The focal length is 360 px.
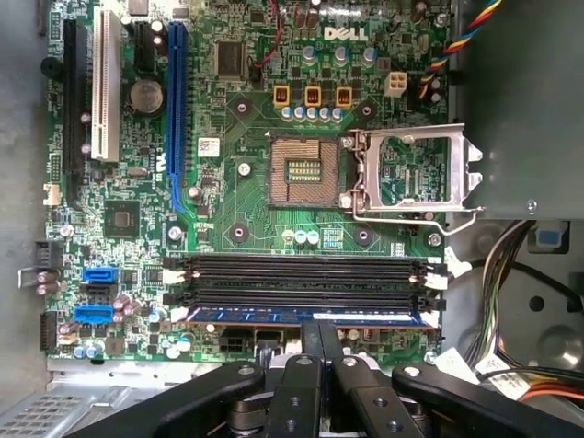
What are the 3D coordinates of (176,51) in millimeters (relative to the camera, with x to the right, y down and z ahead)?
(-68, -98, 213)

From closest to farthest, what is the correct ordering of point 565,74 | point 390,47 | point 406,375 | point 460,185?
1. point 406,375
2. point 565,74
3. point 460,185
4. point 390,47

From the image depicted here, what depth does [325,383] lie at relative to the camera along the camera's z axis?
0.12m

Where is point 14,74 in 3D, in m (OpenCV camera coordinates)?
(-0.155, -0.080, 0.202)

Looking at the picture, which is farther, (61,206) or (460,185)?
(61,206)

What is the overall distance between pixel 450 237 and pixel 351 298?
7.5 centimetres

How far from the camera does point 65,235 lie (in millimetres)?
221

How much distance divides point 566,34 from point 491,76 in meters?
0.05

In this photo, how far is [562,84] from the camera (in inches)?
5.38

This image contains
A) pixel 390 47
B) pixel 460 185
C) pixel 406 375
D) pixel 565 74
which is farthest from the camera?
pixel 390 47

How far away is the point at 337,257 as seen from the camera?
21.7cm

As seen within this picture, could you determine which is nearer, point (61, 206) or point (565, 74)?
point (565, 74)

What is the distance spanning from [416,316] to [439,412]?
0.11 metres

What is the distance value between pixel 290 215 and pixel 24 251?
15.7 cm

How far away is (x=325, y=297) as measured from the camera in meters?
0.22

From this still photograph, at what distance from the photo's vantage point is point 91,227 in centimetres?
22.3

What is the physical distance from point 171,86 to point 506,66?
0.585 ft

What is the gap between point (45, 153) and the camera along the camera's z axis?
223 millimetres

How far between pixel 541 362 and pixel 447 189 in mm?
134

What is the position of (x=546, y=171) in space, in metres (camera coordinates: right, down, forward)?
(0.102, -0.019, 0.144)

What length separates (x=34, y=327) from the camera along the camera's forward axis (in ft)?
0.72

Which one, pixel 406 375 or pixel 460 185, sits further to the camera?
pixel 460 185

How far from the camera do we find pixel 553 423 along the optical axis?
0.263ft
